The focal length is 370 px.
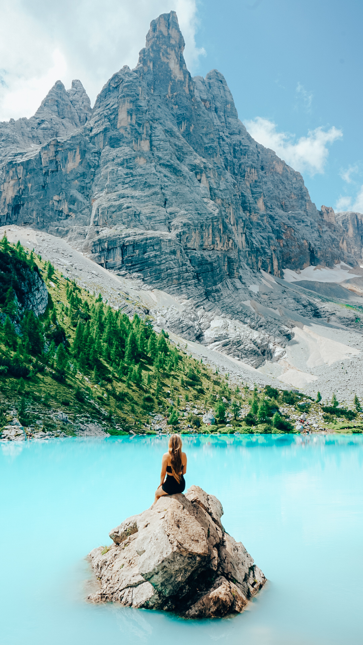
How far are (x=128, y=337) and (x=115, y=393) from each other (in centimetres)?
1779

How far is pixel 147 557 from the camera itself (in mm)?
7094

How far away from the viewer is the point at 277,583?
29.0ft

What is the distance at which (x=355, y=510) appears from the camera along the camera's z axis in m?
16.1

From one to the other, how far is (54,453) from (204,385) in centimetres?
3950

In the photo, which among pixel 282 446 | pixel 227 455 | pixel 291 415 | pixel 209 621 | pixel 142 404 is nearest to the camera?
pixel 209 621

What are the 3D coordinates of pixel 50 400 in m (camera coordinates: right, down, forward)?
(-14.51, 8.64, 41.06)

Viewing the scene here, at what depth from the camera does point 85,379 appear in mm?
51188

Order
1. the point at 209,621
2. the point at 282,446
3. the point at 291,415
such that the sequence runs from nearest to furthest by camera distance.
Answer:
the point at 209,621 < the point at 282,446 < the point at 291,415

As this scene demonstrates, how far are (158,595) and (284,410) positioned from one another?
203ft

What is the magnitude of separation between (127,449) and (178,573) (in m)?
28.9

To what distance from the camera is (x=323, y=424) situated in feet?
207

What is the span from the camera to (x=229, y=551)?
8.24 m

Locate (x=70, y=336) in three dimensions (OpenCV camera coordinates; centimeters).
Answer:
(-1807, 232, 5994)

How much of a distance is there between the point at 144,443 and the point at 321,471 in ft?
65.3

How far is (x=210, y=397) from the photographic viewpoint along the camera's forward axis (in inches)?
2454

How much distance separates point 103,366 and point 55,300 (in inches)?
858

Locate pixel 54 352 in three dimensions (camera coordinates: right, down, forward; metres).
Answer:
(-17.44, 4.19, 50.94)

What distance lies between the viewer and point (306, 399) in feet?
233

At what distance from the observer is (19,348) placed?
149ft

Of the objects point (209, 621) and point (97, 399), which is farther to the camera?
point (97, 399)

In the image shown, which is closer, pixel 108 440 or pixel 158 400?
pixel 108 440

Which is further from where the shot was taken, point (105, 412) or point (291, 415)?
point (291, 415)
